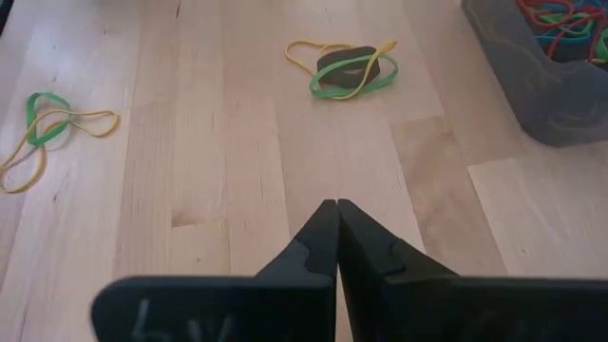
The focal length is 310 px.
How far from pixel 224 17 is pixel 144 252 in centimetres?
25.5

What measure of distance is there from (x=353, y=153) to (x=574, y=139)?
16.2 centimetres

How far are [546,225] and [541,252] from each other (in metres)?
0.02

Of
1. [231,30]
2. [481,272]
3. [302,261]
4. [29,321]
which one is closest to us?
[302,261]

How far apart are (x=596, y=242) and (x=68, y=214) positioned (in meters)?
0.40

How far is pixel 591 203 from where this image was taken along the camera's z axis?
21.2cm

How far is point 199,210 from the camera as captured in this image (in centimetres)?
24.8

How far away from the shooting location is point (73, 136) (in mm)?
297

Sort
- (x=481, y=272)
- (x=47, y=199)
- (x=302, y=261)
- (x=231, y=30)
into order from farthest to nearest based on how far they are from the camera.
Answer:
1. (x=231, y=30)
2. (x=47, y=199)
3. (x=481, y=272)
4. (x=302, y=261)

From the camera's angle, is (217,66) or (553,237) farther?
(217,66)

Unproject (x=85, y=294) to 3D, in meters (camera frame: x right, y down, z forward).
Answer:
(-0.165, 0.094, 0.232)

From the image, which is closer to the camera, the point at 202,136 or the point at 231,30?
the point at 202,136

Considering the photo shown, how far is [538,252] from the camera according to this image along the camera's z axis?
0.670 ft

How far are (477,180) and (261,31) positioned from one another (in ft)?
0.81

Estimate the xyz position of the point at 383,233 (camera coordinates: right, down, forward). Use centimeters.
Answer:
(2.1, 1.6, 8.0)

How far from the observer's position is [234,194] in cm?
25.0

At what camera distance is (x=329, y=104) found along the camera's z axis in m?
0.27

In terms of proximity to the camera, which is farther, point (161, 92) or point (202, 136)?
point (161, 92)

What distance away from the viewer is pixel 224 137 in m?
0.27

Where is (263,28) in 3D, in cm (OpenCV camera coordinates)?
(-4.1, -14.9, 32.3)

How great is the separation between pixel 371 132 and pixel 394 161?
31 mm

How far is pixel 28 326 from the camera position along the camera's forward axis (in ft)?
0.75

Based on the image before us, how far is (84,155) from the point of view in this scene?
0.29 meters
